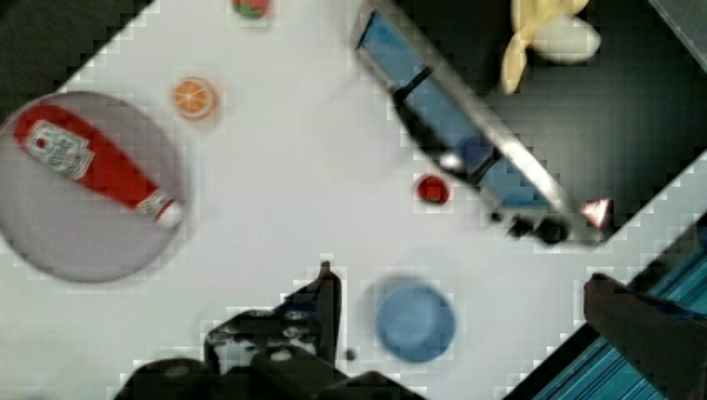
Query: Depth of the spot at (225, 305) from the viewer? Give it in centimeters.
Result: 66.6 centimeters
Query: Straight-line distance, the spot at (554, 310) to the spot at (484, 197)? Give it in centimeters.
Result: 17.5 centimeters
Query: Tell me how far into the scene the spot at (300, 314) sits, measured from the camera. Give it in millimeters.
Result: 125 millimeters
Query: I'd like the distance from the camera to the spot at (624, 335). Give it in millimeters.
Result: 149 millimeters
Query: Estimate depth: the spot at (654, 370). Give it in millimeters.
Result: 132 millimeters
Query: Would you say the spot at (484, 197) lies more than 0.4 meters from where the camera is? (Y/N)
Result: Y
